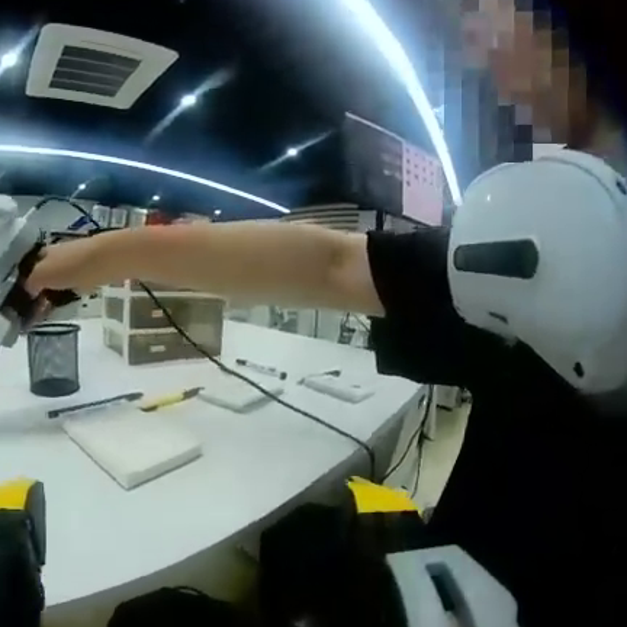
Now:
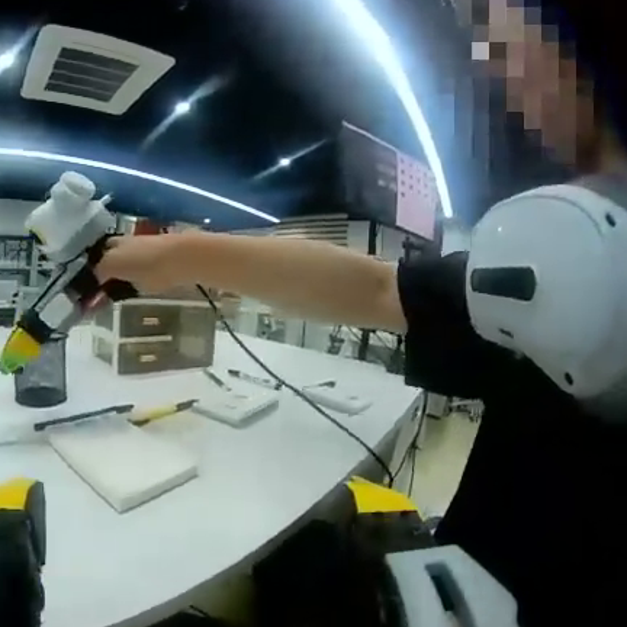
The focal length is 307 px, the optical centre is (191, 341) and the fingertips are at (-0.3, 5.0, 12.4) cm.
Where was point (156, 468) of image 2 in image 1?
[162, 449]
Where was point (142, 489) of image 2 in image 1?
[148, 468]
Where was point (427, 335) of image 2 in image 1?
[404, 320]
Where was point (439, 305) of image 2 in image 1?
[415, 287]
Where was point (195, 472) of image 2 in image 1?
[199, 452]
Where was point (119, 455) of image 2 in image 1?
[128, 438]
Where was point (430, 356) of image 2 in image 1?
[408, 342]
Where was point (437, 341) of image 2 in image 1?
[416, 327]
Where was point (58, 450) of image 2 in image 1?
[71, 435]
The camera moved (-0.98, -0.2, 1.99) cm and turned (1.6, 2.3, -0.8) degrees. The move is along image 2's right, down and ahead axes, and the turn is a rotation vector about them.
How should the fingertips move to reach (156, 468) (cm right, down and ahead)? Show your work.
Match in image 1: (162, 449)
Lens distortion: small
With the camera's turn undone = (162, 449) rotated by (-1.6, -2.3, 0.8) degrees = (148, 459)
Shift in y = 459 - 468 = -9 px, too small to triangulate
Estimated depth ≈ 24.7 cm
Right of the camera ≈ -3.1 cm
Down from the camera ≈ 10.9 cm
From the fingertips = (right, down, depth) - fingertips = (-3.1, 10.9, 24.7) - (-0.3, 5.0, 12.4) = (-2.8, 5.9, 12.3) cm
Between the fingers? no
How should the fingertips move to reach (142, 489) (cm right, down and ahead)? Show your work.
Match in image 1: (148, 468)
Lens distortion: too large to triangulate
Estimated depth ≈ 21.5 cm
Right of the camera ≈ -3.8 cm
Down from the camera ≈ 11.4 cm
From the fingertips = (right, down, depth) - fingertips = (-3.8, 11.4, 21.5) - (-0.3, 5.0, 12.4) = (-3.5, 6.4, 9.1) cm
Between the fingers? no
